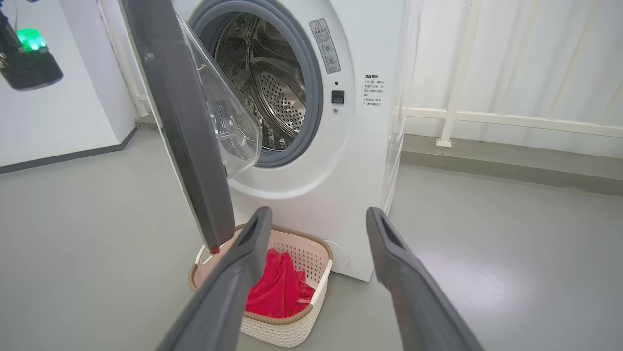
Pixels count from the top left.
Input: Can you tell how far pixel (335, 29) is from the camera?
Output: around 354 mm
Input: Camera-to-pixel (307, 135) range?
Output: around 464 mm
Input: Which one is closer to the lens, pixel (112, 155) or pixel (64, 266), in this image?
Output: pixel (64, 266)
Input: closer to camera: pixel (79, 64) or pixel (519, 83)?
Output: pixel (519, 83)
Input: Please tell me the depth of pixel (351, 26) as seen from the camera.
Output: around 334 mm
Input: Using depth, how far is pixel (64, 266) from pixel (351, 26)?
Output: around 1012 mm
